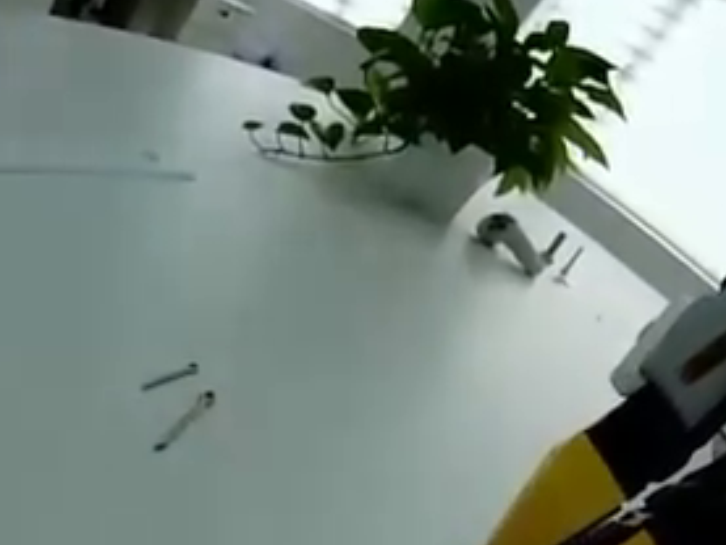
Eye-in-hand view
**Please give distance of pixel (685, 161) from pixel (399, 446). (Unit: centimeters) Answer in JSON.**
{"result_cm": 228.8}

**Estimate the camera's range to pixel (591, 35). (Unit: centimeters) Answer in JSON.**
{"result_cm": 229.7}

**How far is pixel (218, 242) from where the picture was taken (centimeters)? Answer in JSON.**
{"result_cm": 42.6}

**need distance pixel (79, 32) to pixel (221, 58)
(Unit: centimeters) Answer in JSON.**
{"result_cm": 38.6}

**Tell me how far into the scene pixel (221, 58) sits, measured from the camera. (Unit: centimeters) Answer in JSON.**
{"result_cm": 112.1}

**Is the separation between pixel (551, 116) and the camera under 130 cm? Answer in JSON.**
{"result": true}

